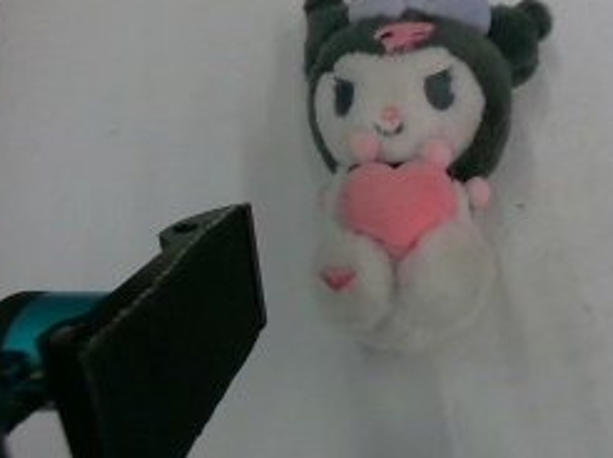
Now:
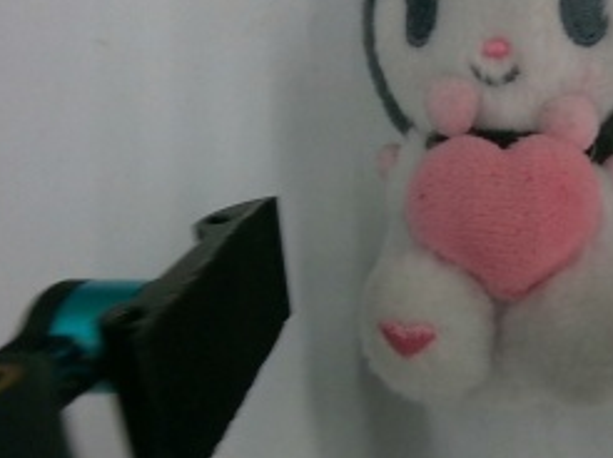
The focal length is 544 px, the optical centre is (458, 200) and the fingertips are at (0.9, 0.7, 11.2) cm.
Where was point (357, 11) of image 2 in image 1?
[303, 100]
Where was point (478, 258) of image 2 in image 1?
[378, 227]
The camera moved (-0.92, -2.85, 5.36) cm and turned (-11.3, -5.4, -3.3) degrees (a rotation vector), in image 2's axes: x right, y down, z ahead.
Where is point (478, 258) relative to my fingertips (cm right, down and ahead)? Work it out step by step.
In image 1: (378, 227)
Lens distortion: small
Without the rotation = (378, 227) rotated by (11.3, 5.4, 3.3) degrees = (431, 116)
Disparity in y = 116 − 258 = -142 px
Pixels from centre = 116 − 200 = -84 px
Depth = (focal length × move down − pixels from centre × move ahead) ÷ disparity = (544 × (-2.85) − (-84) × 5.36) ÷ (-142) = (-1550.4 − (-450.24)) ÷ (-142) = -1100.16 ÷ (-142) = 7.7 cm
Right of the camera = (x − centre x) × depth ÷ focal length = (478 − 458) × 7.7 ÷ 544 = 0.3 cm
Down from the camera = (y − centre y) × depth ÷ focal length = (258 − 200) × 7.7 ÷ 544 = 0.8 cm
From the fingertips = (right, down, depth) − fingertips = (0.3, 0.8, 7.7) − (0.9, 0.7, 11.2) = (-0.6, 0.1, -3.5) cm
Is that point where the fingertips would close? maybe
